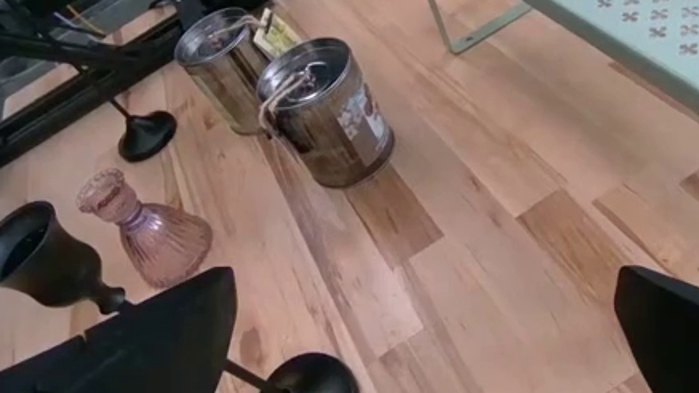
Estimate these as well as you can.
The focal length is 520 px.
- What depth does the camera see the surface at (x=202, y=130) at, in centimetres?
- 55.2 cm
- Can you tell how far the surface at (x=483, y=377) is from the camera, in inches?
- 11.3 in
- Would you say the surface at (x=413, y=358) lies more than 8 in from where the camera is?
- yes
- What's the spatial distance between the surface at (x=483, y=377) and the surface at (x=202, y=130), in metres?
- 0.389 m
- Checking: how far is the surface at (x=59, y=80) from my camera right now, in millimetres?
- 772 mm
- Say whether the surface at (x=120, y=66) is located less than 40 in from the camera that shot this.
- yes
